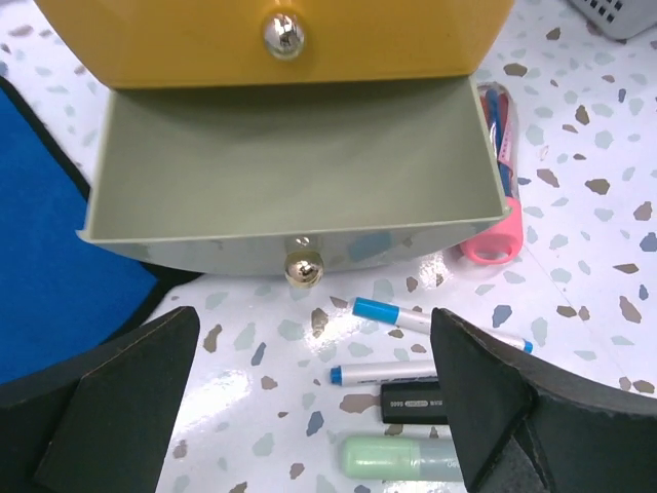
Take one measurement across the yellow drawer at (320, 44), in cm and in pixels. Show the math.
Actual size ≈ 22.2 cm
Endpoints: (67, 44), (491, 44)
Size in the image = 491 - 67 = 424 px
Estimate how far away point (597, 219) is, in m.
0.310
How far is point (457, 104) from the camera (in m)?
0.242
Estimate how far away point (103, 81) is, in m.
0.223
